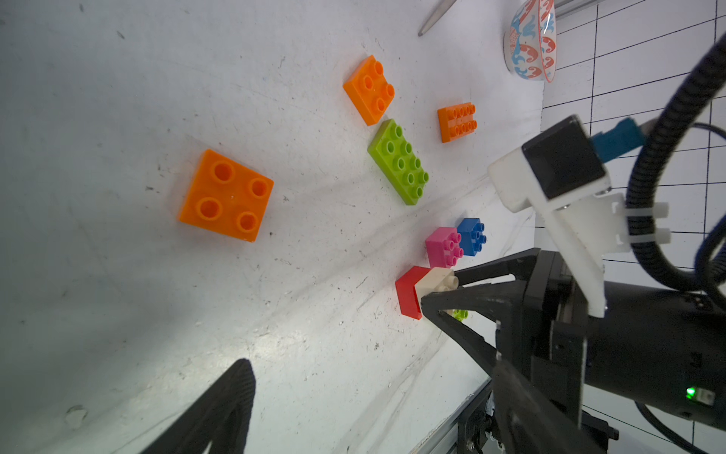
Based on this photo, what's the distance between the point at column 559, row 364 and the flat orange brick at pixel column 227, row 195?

0.176 m

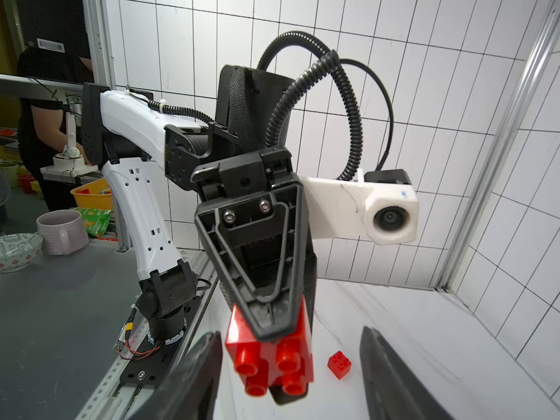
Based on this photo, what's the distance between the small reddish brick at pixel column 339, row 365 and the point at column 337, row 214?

0.406 m

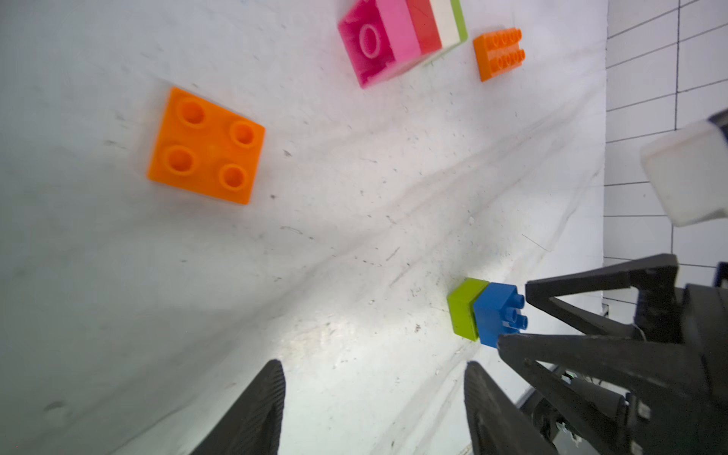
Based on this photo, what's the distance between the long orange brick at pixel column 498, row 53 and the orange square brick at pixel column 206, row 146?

0.235 m

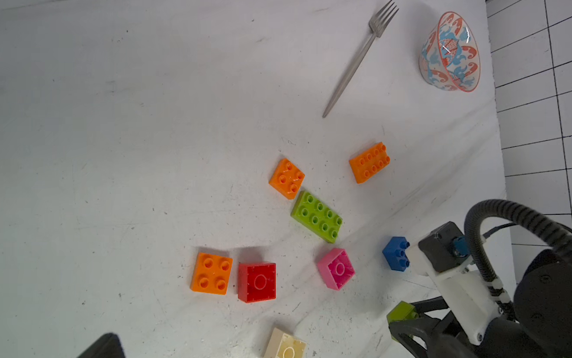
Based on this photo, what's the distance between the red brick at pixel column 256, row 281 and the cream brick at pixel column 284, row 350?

0.070 m

